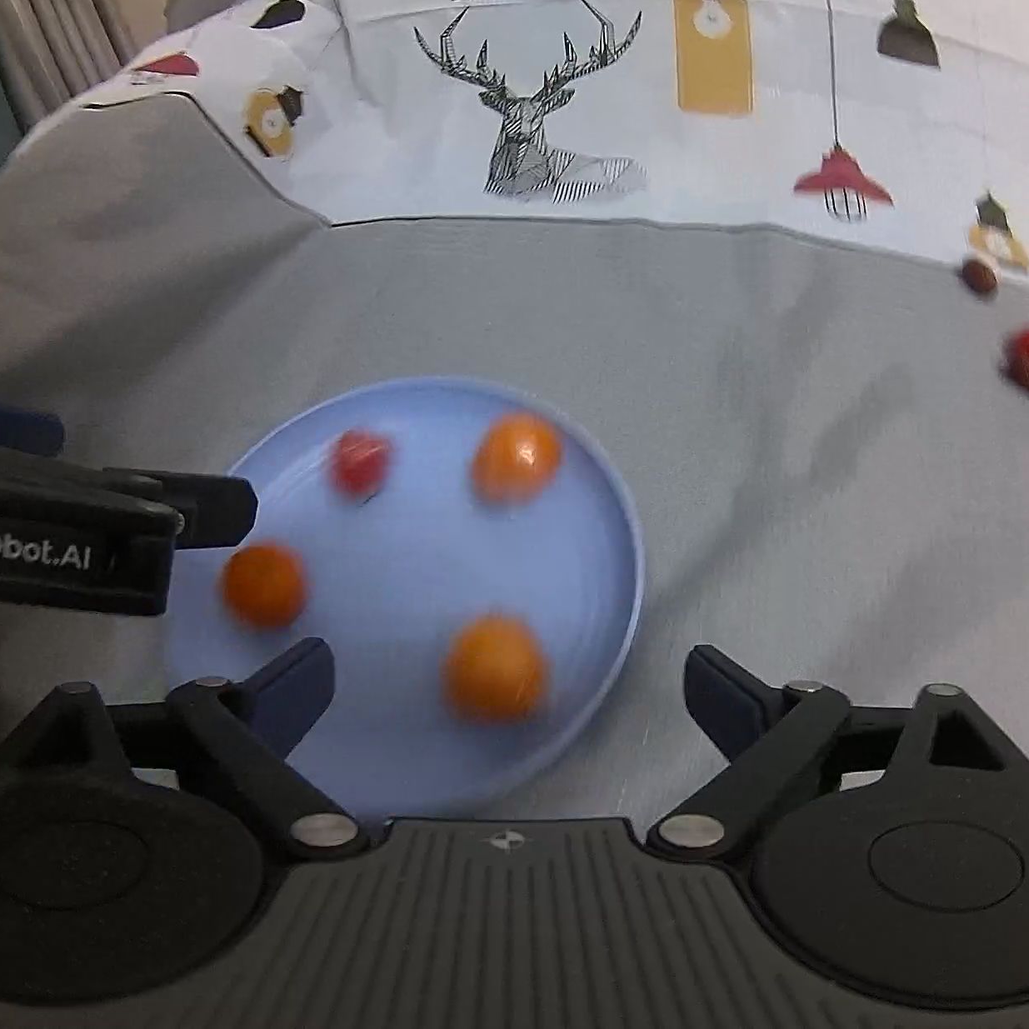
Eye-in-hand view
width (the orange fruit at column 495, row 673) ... 36 mm
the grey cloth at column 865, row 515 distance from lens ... 253 mm
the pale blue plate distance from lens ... 268 mm
